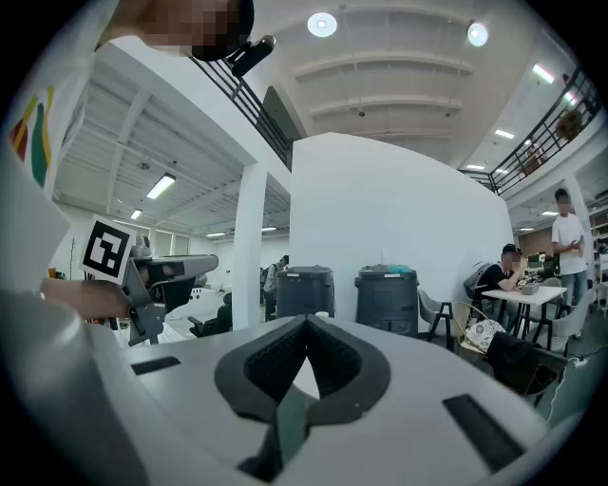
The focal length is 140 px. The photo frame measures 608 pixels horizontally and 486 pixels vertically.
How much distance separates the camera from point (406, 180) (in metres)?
1.971

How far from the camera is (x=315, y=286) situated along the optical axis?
138.1cm

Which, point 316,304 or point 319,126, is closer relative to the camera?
point 316,304

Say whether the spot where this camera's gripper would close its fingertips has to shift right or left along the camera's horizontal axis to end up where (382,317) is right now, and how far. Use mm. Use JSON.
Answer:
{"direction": "right", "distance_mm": 680}

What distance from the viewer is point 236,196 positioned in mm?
3116

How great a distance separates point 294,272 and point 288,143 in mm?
3090

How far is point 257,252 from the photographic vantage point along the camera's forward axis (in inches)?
64.10

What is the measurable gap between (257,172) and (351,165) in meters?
1.640

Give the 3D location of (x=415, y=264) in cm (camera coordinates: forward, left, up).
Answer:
(177.5, -156.5, -29.8)

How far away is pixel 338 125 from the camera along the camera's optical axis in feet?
16.086

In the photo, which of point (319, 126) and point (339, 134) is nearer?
point (339, 134)

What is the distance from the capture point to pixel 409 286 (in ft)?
3.584

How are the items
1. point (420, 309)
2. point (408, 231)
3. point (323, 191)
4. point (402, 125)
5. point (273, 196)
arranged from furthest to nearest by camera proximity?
1. point (402, 125)
2. point (273, 196)
3. point (323, 191)
4. point (408, 231)
5. point (420, 309)

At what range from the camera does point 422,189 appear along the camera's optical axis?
1863 millimetres

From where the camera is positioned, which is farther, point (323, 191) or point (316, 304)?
point (323, 191)

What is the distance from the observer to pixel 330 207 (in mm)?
2338

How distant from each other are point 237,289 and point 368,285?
1.356 meters

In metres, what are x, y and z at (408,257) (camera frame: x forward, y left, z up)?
(1.823, -1.476, -0.203)

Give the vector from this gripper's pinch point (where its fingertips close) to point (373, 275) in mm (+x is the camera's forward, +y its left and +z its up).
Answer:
(1085, -599, -231)

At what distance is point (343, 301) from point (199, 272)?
2.171 m

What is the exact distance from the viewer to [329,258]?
222.0cm

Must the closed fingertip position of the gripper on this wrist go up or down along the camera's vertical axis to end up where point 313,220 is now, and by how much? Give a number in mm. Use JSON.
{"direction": "up", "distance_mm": 442}

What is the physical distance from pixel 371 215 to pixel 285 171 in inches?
67.01

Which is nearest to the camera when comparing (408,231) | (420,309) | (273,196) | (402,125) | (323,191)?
(420,309)

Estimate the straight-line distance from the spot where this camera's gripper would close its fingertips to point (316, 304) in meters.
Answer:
1.360

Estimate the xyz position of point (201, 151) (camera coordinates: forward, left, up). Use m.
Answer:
(1.629, 1.553, 1.368)

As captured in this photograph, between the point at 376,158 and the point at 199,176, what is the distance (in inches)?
128.04
